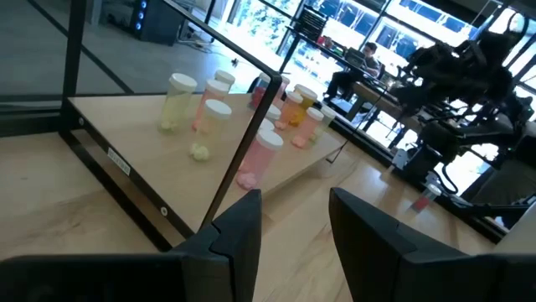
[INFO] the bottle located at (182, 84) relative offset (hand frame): Left by 10.2 centimeters, then up by 2.7 centimeters, then forward by 19.2 centimeters
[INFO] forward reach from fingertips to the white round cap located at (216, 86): 21.9 centimeters
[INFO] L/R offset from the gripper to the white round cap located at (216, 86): Left by 7.3 centimeters
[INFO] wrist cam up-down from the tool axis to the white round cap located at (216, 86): Up by 2.2 centimeters
